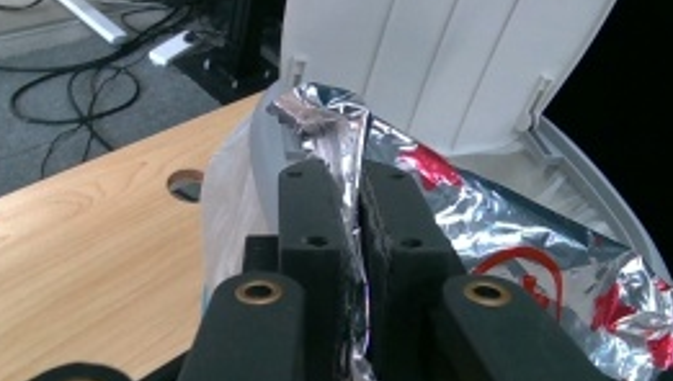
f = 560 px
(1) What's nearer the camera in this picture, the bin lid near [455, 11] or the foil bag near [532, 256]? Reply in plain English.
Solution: Measured from the camera, the closer of the bin lid near [455, 11] and the foil bag near [532, 256] is the foil bag.
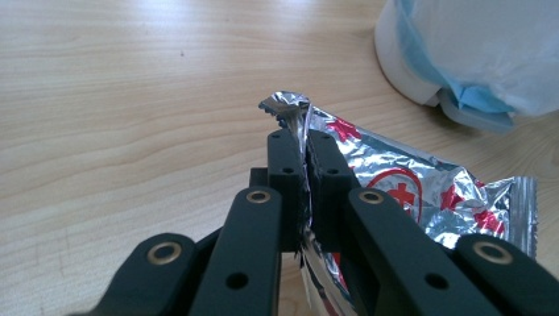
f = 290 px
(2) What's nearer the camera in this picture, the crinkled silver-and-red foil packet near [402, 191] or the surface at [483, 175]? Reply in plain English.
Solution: Measured from the camera, the closer of the crinkled silver-and-red foil packet near [402, 191] and the surface at [483, 175] is the crinkled silver-and-red foil packet near [402, 191].
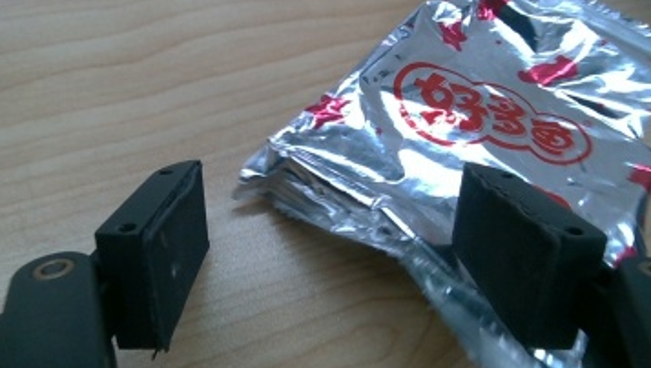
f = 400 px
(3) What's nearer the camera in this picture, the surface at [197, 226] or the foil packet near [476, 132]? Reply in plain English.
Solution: Measured from the camera, the closer of the surface at [197, 226] and the foil packet near [476, 132] is the surface at [197, 226].
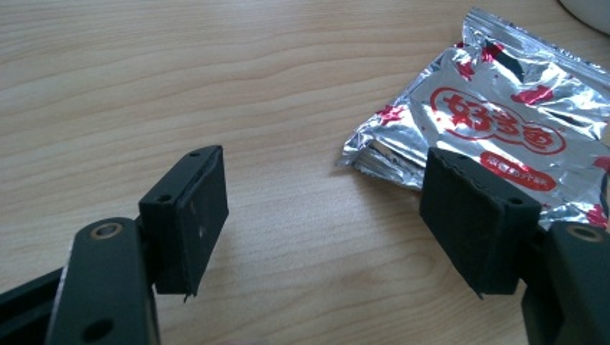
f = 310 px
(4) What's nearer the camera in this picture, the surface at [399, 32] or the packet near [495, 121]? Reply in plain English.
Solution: Measured from the camera, the closer of the surface at [399, 32] and the packet near [495, 121] is the packet near [495, 121].
